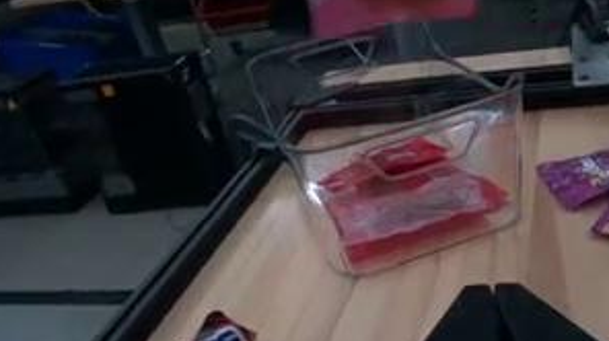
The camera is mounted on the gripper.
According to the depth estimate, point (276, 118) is 696 mm from the camera.
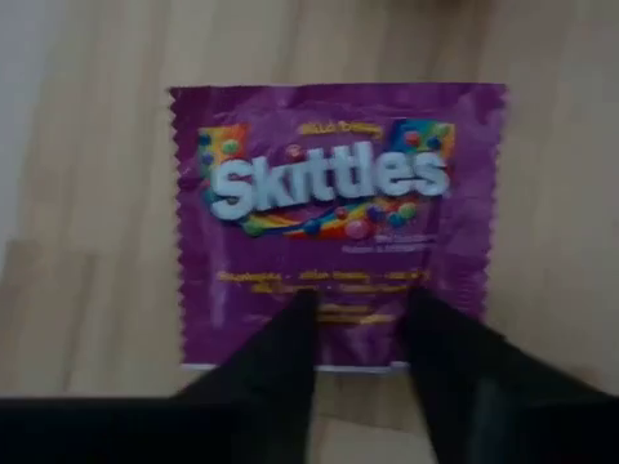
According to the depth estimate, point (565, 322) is 94 mm from the camera.
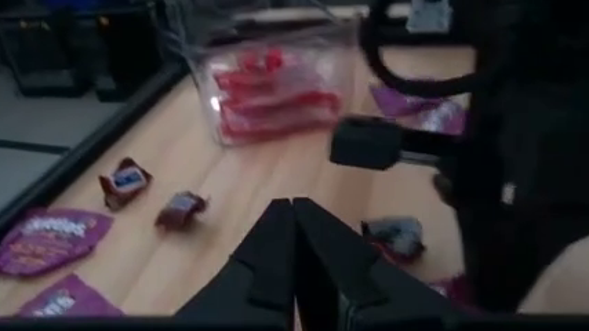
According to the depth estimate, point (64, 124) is 2301 mm from the camera.
